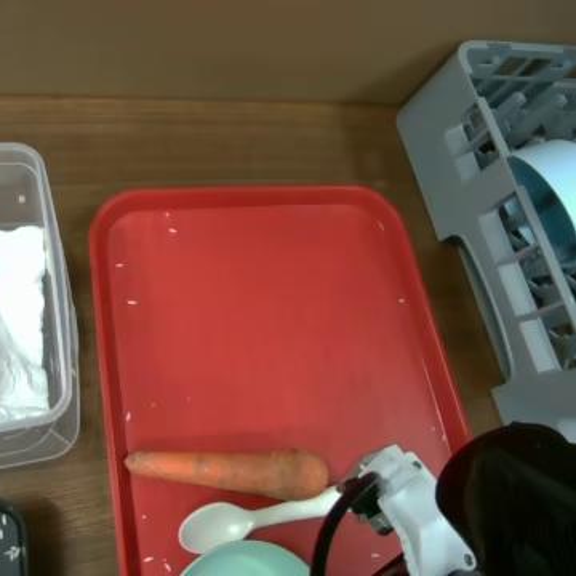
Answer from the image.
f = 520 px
distance, fingertips to the white spoon @ (220,525) (cm):
31
jaw alignment to the light-blue bowl @ (261,552) (cm):
right: 3 and down: 25
the carrot @ (284,474) left-right offset (cm):
right: 5
